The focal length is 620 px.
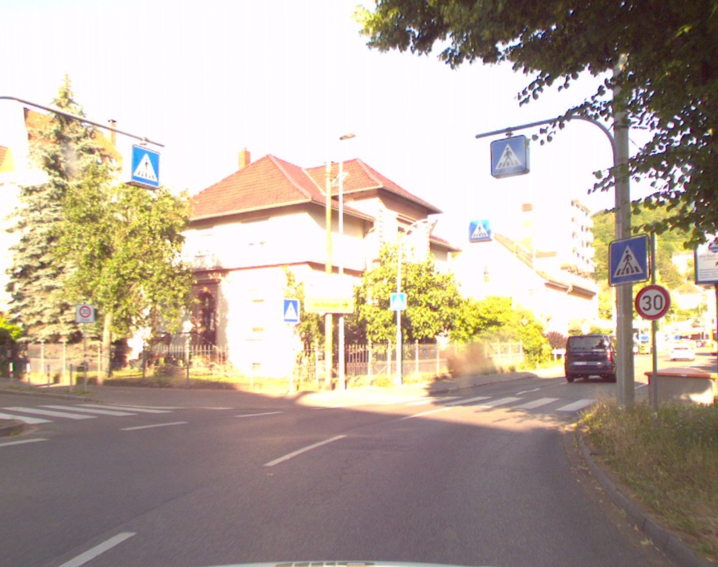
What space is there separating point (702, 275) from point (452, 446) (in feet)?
34.7

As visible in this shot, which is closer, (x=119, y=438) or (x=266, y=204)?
(x=119, y=438)

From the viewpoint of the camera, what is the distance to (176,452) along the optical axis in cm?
858

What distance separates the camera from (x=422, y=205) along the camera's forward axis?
32375 mm

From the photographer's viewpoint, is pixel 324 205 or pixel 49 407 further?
pixel 324 205

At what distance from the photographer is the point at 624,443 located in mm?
8339

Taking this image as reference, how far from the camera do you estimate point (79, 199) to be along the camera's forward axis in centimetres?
2348

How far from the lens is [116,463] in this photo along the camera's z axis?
7.85 metres

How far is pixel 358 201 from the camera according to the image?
3008 cm

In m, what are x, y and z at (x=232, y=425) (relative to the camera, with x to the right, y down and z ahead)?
(-2.51, 2.77, 11.86)

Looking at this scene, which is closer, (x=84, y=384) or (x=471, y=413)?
(x=471, y=413)

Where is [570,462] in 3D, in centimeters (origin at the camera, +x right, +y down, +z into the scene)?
(277, 236, 832)

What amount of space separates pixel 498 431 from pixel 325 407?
683cm

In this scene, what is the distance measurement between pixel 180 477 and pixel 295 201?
19238 millimetres

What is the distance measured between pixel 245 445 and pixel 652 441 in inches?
223

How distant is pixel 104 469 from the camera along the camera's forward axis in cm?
739

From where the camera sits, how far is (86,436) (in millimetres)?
10408

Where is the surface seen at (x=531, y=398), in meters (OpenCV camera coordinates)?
(5.02, 3.40, 18.58)

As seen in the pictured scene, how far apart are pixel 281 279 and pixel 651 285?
1764 cm

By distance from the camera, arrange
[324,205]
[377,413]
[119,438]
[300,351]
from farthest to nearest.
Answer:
1. [324,205]
2. [300,351]
3. [377,413]
4. [119,438]

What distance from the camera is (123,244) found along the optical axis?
2332cm

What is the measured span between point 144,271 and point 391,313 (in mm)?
9386

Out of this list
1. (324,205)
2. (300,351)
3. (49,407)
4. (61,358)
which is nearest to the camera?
(49,407)
